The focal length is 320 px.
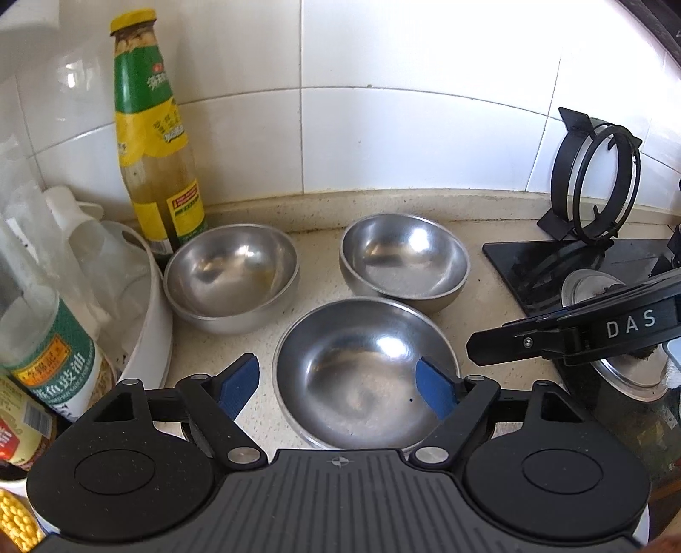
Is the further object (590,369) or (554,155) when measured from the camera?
(554,155)

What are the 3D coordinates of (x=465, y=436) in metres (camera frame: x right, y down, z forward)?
(0.030, 0.036, 0.066)

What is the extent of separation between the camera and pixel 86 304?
0.180m

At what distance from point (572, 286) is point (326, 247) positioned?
11.55 inches

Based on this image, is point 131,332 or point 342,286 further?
point 342,286

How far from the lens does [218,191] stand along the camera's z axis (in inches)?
12.49

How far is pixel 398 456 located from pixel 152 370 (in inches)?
7.61

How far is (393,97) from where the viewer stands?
0.917 feet

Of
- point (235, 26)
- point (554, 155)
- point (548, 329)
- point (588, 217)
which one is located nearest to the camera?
point (548, 329)

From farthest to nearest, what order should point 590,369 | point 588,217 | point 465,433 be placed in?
point 588,217, point 590,369, point 465,433

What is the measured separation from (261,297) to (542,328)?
213 mm

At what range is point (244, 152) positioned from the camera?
29.4cm

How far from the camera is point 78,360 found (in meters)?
0.133

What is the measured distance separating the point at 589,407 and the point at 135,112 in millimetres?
441

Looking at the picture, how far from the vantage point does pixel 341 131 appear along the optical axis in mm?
299

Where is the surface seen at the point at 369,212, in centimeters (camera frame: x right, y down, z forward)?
(3.5, -8.6, 35.9)

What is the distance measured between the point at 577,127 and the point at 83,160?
23.60 inches

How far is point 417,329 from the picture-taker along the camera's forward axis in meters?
0.202

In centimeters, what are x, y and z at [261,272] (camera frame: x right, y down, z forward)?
(-6.6, -1.2, 26.6)

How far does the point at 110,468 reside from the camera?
44 millimetres

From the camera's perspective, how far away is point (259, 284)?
26.2 cm

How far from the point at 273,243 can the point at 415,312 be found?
5.48 inches

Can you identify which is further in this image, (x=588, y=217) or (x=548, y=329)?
(x=588, y=217)
